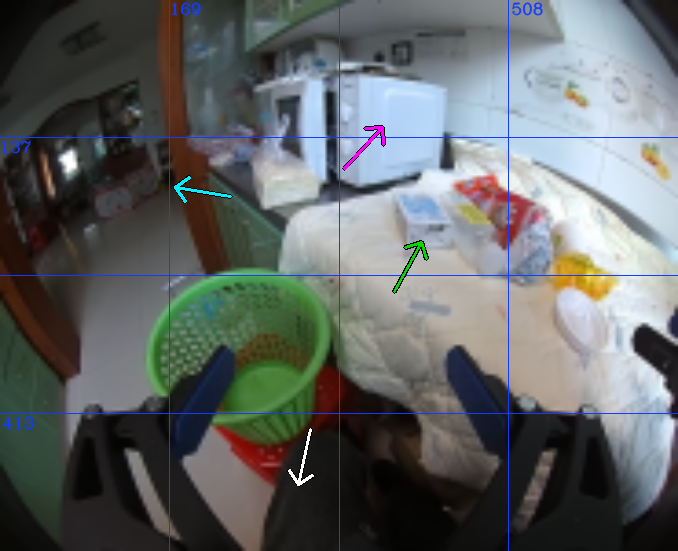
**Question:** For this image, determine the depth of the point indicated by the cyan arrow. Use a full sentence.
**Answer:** Judging by eye, the point indicated by the cyan arrow is 325.5cm from the camera.

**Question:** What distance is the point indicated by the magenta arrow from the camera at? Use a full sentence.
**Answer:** Looking through the camera, the point indicated by the magenta arrow is about 46.2cm away.

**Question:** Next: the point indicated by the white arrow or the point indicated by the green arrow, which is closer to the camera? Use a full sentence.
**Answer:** Looking at the point indicated by the white arrow and the point indicated by the green arrow, what sits nearer the lens is the point indicated by the white arrow.

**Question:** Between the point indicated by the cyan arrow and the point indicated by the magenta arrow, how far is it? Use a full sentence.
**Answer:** The distance of the point indicated by the magenta arrow from the point indicated by the cyan arrow is about 398.2cm.

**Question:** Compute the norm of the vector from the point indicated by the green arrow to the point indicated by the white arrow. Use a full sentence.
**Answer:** Measured in 3D, the distance from the point indicated by the green arrow to the point indicated by the white arrow is 34.4cm.

